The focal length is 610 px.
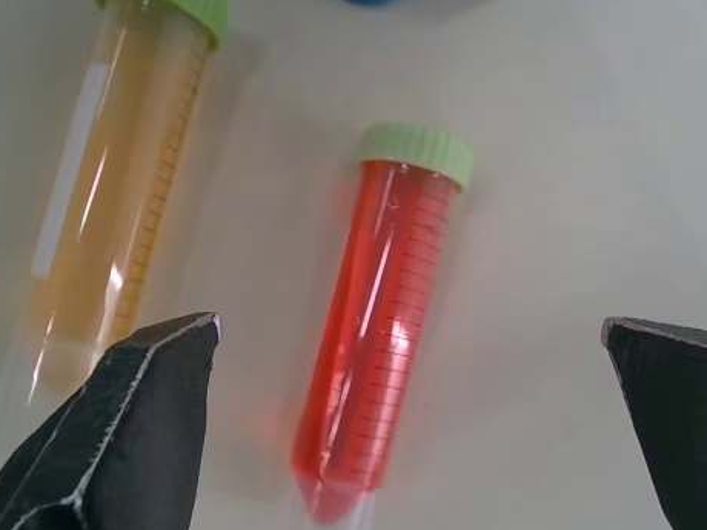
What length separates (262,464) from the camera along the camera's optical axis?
19.0 cm

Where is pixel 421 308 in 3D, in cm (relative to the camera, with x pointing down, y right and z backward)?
(1.3, 2.1, -18.5)

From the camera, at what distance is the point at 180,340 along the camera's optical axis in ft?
0.279

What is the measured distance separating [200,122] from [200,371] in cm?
11.6

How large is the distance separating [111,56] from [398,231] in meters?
0.093

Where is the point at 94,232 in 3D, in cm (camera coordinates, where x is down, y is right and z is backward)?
(-0.9, -7.0, -16.6)

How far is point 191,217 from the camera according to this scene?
0.188 m

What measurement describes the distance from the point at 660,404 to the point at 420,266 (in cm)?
10.2

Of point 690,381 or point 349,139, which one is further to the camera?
point 349,139

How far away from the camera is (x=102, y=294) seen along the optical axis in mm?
167

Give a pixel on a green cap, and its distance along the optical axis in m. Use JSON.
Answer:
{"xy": [418, 151], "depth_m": 0.176}

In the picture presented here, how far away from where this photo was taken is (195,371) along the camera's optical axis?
91 mm

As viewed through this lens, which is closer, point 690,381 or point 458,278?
point 690,381

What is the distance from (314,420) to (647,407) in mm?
107

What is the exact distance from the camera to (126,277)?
0.553 ft

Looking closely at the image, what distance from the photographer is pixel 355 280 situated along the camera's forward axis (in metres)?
0.179

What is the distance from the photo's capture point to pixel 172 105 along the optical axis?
0.564ft
